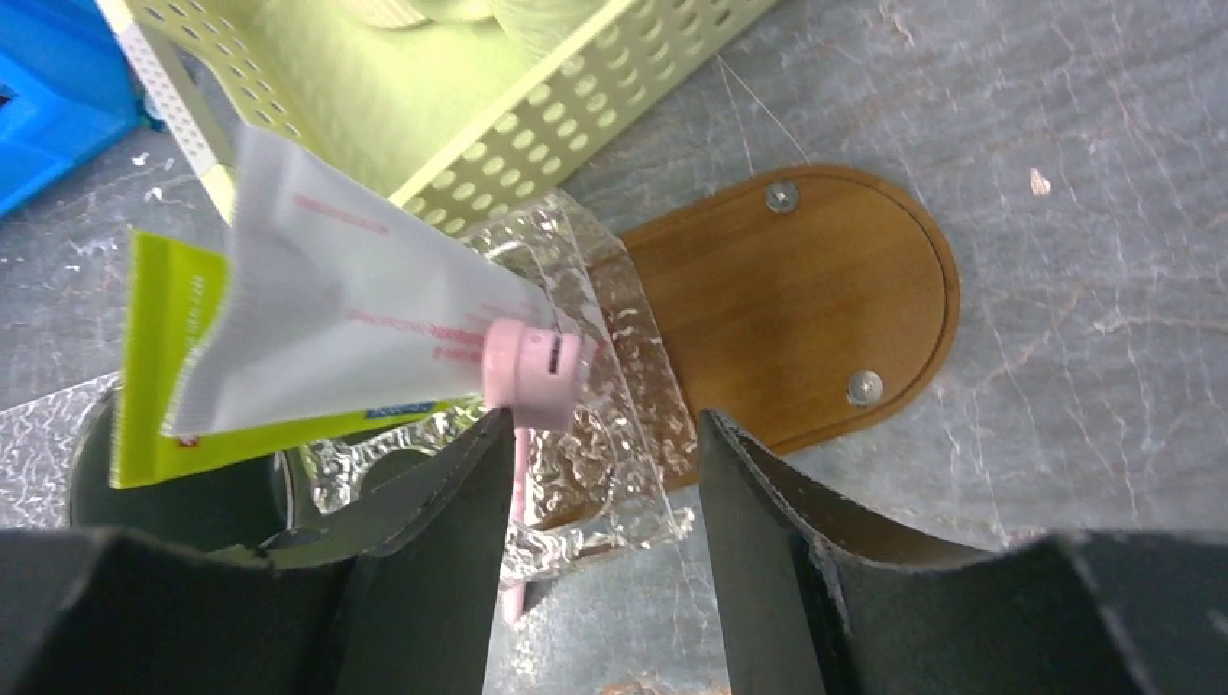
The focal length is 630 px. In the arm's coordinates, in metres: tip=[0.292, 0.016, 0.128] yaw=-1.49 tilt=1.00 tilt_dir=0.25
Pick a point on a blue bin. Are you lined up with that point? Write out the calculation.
Blue bin: at (70, 112)
Spot straight below the gripper: (616, 418)
Error right in the picture ≈ -0.296 m
Error up in the picture ≈ 0.149 m
Picture right, in the arm's axes = (cos(yaw), sin(yaw)) = (cos(-1.49), sin(-1.49)) = (0.081, -0.997)
Picture up, in the arm's axes = (-sin(yaw), cos(yaw)) = (0.997, 0.081)
Move = error right × picture right + error up × picture up = -0.296 × (0.081, -0.997) + 0.149 × (0.997, 0.081) = (0.125, 0.307) m
Goal = tip + move = (0.292, 0.016) + (0.125, 0.307) = (0.417, 0.323) m
Distance to move = √(0.125² + 0.307²) = 0.331 m
Lined up (within 0.02 m)? 0.331 ≥ 0.02, so no
